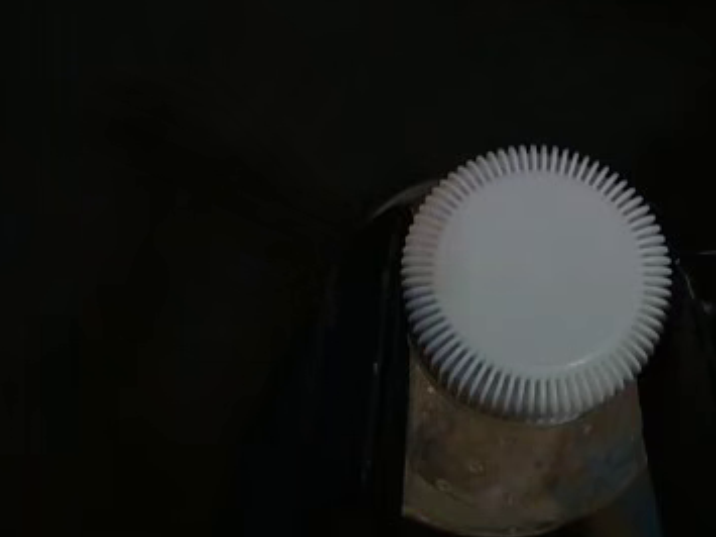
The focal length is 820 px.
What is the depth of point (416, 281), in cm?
8.1
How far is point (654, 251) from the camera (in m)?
0.08
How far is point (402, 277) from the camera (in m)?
0.08
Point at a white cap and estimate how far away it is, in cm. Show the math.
Pixel: (535, 253)
Edges: (536, 148), (536, 420)
Size in pixels = 420 - 148 = 272 px
True size ≈ 2.8 cm
Distance = focal length × true size / size in pixels = 820 × 2.8 / 272 = 8.4 cm
